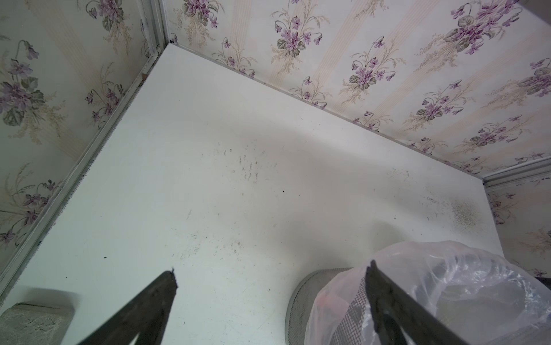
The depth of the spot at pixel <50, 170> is 33 cm.
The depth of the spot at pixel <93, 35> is 34 cm.
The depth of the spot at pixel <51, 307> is 26 cm.
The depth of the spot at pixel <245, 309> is 34 cm.
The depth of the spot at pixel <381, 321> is 8 cm.
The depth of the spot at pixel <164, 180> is 37 cm.
